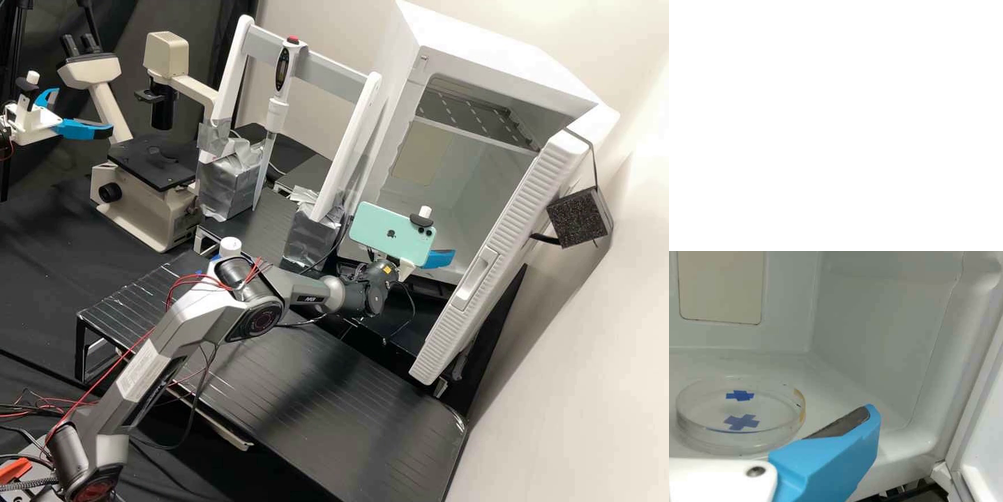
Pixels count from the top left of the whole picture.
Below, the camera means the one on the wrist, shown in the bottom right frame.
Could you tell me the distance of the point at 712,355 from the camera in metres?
0.345

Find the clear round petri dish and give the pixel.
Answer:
(740,436)

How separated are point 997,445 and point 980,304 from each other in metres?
0.098

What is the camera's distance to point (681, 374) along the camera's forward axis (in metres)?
0.285

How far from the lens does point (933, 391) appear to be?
0.214m

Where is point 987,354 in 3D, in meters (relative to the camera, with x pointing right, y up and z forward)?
(0.109, 0.016, 0.182)

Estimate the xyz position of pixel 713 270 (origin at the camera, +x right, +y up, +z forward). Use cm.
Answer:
(-16.0, 13.9, 33.2)

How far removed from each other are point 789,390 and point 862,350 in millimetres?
111

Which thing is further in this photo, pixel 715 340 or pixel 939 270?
pixel 715 340

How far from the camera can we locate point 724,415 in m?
0.194

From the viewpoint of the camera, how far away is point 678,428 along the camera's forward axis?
0.193 m

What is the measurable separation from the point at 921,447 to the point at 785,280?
296mm

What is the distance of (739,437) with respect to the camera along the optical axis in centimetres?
17.0

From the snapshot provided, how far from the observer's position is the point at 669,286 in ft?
1.048

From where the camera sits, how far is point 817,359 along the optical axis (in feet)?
1.297

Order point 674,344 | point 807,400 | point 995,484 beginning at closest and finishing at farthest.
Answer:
1. point 995,484
2. point 807,400
3. point 674,344

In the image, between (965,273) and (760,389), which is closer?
(965,273)

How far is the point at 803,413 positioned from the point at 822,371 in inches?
6.29
